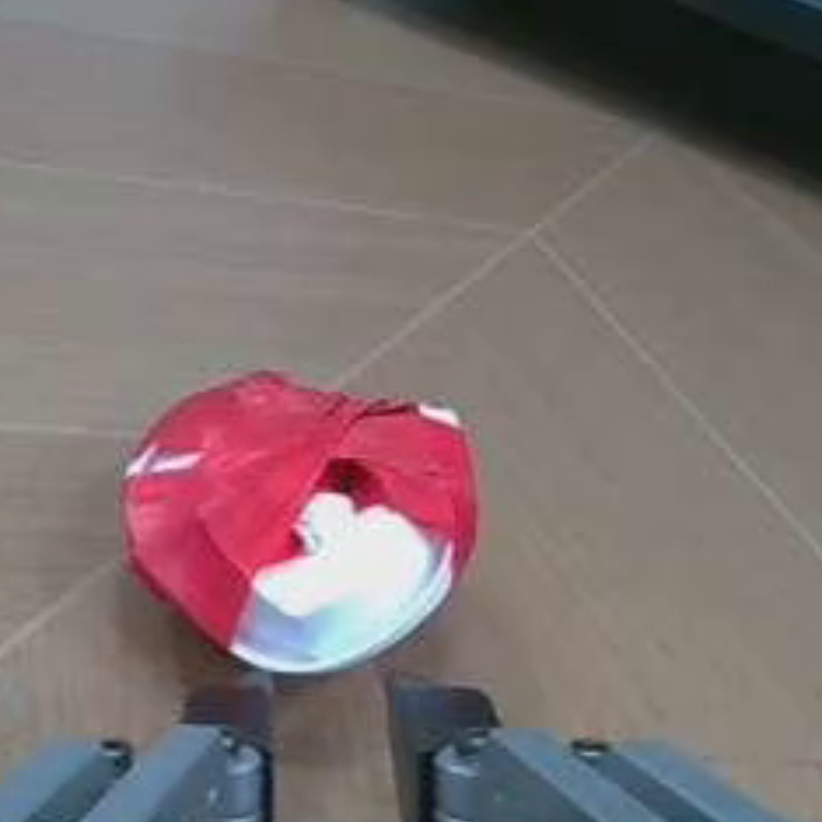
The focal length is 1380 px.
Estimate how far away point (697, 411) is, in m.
0.393
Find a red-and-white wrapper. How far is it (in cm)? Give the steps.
Pixel: (302, 515)
Opposite edges: (125, 490), (468, 562)
Apparent size = √((468 - 125)² + (562 - 490)²) = 350 px
Actual size ≈ 6.2 cm
Depth = focal length × actual size / apparent size = 1380 × 6.2 / 350 = 24.4 cm
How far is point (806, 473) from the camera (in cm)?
37.6
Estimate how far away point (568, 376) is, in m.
0.388
